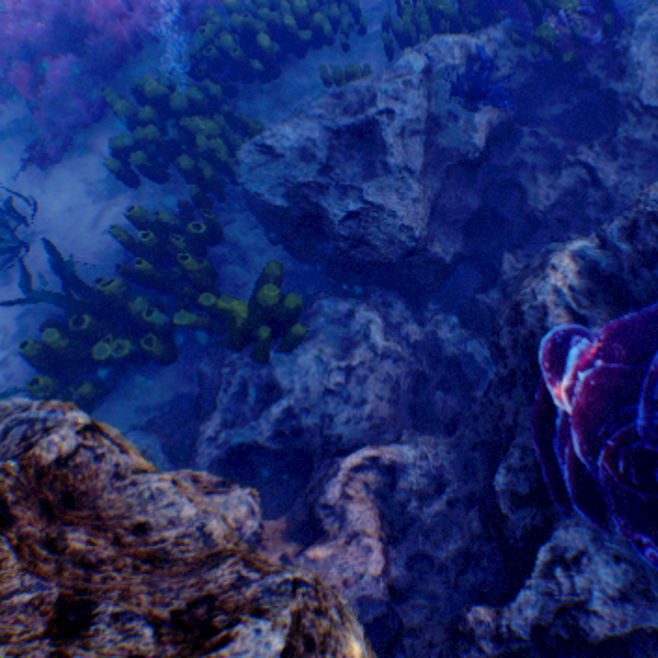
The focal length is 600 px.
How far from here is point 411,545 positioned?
371cm

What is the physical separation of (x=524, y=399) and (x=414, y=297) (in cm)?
210

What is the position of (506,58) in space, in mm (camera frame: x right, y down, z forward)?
(1662, -2541, 5113)

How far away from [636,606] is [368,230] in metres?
2.98

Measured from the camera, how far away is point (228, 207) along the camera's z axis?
6.10 metres

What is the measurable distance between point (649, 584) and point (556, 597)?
42cm

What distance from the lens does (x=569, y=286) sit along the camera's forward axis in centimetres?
352

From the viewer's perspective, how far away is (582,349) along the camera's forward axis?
3145mm

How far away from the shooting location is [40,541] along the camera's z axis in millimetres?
1731

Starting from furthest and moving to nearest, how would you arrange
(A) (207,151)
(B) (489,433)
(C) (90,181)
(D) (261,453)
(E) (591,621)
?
1. (C) (90,181)
2. (A) (207,151)
3. (D) (261,453)
4. (B) (489,433)
5. (E) (591,621)

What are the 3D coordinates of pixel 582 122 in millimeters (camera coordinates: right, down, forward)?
(2388, -1938, 5107)

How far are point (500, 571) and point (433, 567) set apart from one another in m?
0.40

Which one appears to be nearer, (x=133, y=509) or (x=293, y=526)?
(x=133, y=509)

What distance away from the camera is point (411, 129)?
4537 mm

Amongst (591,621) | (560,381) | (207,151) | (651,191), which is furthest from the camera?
(207,151)

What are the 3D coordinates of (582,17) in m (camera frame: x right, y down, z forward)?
(2.27, -2.79, 4.71)

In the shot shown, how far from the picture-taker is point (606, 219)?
4.46m

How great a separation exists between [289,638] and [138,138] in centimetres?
546

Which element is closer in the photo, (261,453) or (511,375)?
(511,375)

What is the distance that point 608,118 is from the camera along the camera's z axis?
4.88m

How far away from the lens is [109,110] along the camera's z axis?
7072 mm

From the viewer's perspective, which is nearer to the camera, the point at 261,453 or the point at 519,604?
the point at 519,604

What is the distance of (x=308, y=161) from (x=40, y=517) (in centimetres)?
334
